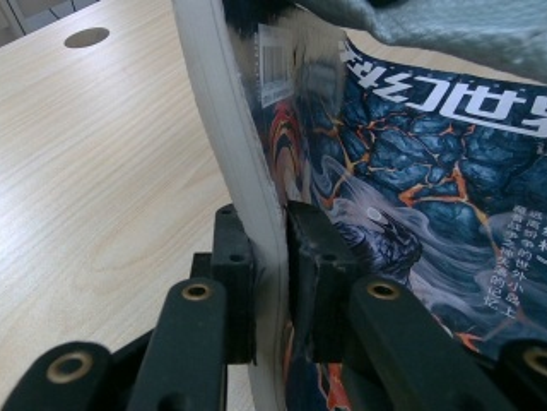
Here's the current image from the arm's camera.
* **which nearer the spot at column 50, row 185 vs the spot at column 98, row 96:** the spot at column 50, row 185
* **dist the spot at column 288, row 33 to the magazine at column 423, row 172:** 118 mm
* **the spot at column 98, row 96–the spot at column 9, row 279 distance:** 177 mm
